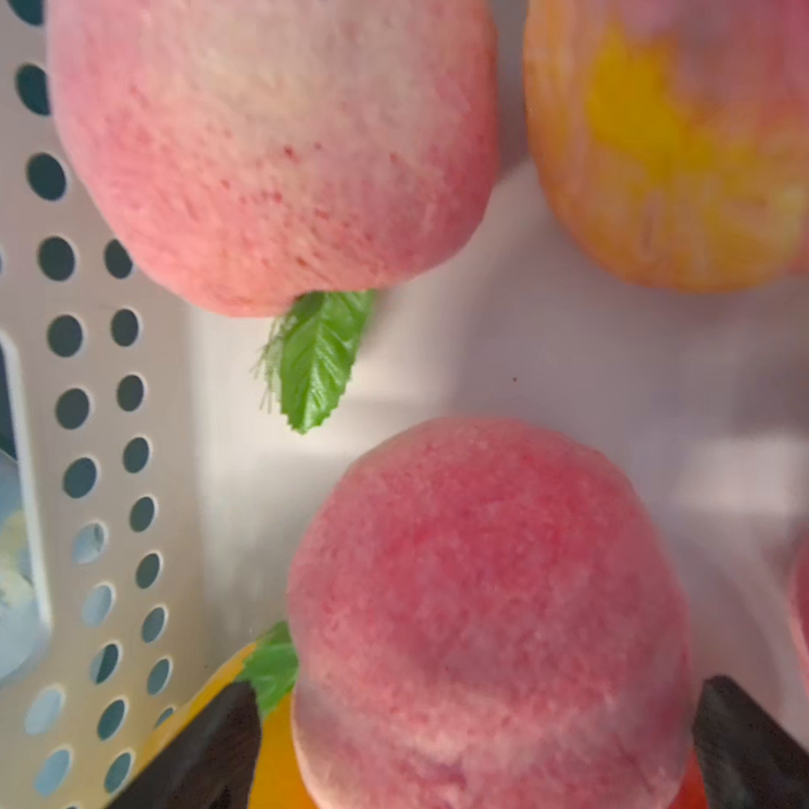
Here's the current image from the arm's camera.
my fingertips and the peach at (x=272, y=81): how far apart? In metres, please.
0.096 m
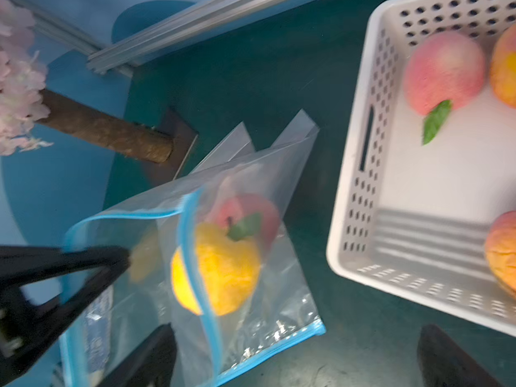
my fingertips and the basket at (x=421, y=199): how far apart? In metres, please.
0.250 m
